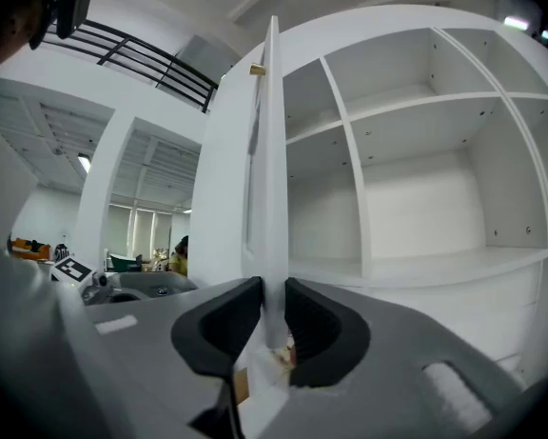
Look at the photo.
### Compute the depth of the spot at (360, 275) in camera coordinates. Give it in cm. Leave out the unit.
19.9

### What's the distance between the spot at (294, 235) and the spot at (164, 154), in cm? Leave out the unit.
222.3

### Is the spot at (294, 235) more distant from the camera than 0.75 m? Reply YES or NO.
NO

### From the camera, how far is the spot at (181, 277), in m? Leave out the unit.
0.751

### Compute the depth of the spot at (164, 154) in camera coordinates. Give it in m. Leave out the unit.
1.657

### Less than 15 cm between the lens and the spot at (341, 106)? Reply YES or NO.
NO

